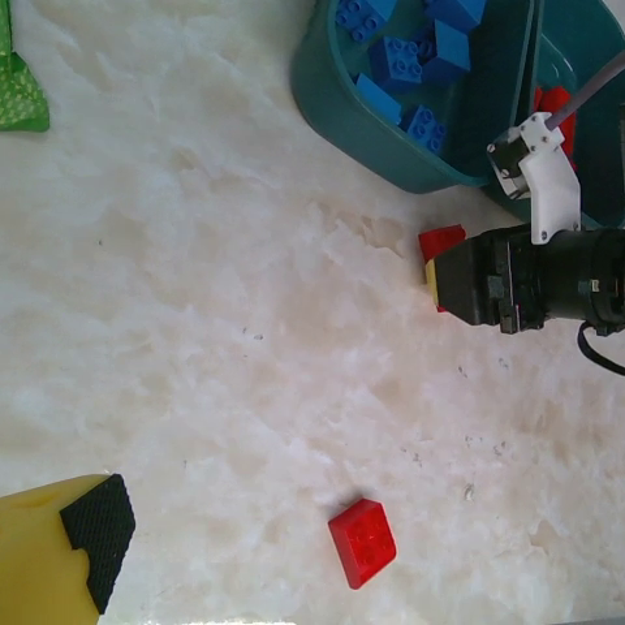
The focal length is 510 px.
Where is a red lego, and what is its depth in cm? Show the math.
Location: (361, 533)
Endpoints: (351, 505), (375, 573)
Size in pixels = √((375 - 351)² + (573 - 505)²) = 72 px
Physical size ≈ 4.4 cm
Distance = focal length · physical size / size in pixels = 510 · 4.4 / 72 = 31.2 cm
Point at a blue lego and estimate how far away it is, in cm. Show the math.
Location: (395, 65)
Endpoints: (391, 38), (399, 92)
Size in pixels = √((399 - 391)² + (92 - 38)²) = 55 px
Physical size ≈ 3.8 cm
Distance = focal length · physical size / size in pixels = 510 · 3.8 / 55 = 35.2 cm
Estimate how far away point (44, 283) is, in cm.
24.4
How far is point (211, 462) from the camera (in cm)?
28.4
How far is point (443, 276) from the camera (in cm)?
36.1
